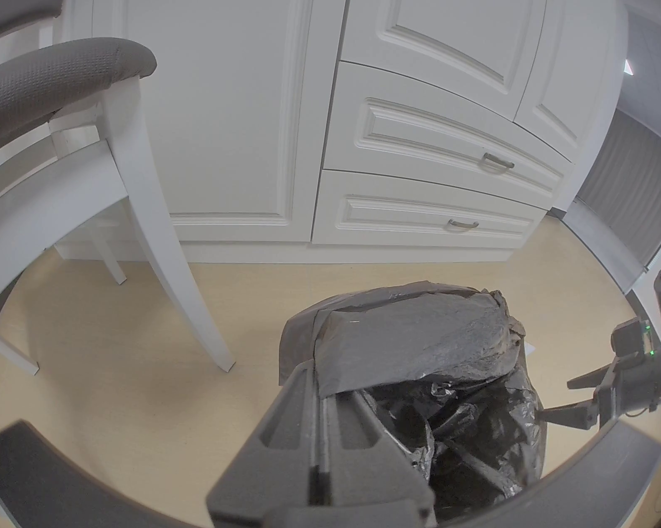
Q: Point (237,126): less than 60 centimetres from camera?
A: Yes.
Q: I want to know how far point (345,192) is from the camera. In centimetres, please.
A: I'd estimate 41.5 centimetres.
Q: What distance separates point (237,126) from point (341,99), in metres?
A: Around 0.172 metres, point to point.
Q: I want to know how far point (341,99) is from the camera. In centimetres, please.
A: Maybe 28.4 centimetres.
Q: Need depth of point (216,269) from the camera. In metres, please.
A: About 0.499 metres.
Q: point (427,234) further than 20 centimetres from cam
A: Yes.
